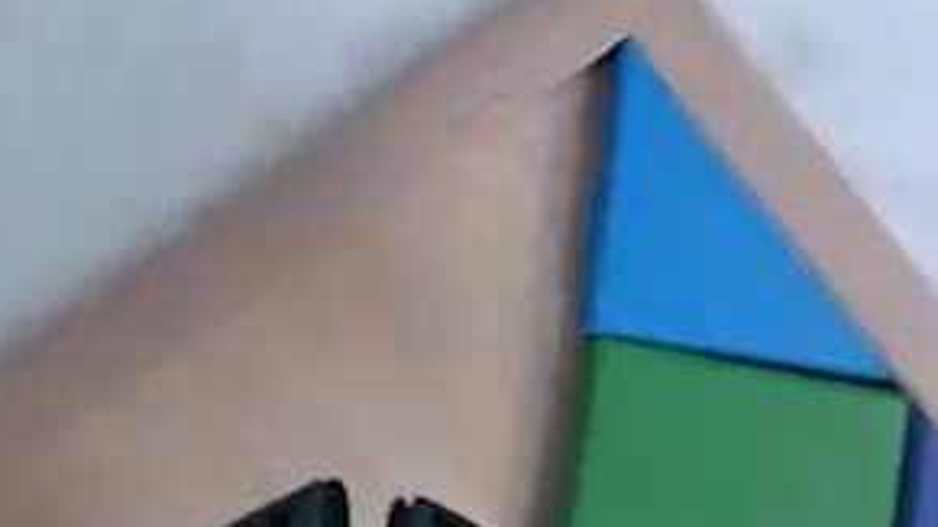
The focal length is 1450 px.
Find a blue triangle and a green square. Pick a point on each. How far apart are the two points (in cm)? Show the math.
Blue triangle: pixel (693, 266), depth ≈ 15.2 cm
Green square: pixel (735, 486), depth ≈ 15.1 cm
Gap across the image ≈ 2.3 cm
Depth gap = 15.2 − 15.1 = 0.1 cm
Straight-line distance = √(gap across the image² + depth gap²) = √(2.3² + 0.1²) = 2.3 cm
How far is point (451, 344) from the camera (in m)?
0.16
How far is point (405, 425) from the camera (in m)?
0.16
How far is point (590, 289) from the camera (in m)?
0.15
